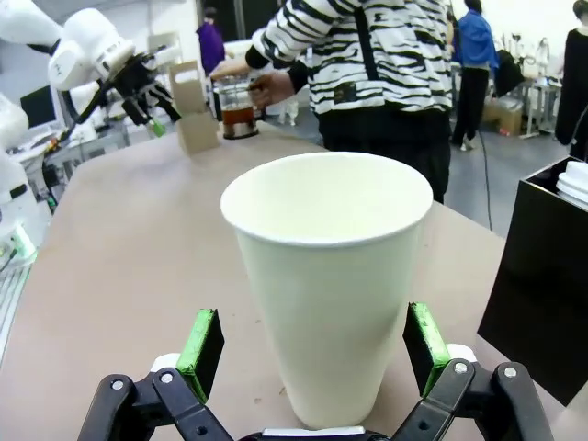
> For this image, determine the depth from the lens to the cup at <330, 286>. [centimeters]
11.5
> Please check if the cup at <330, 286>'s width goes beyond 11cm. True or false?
false
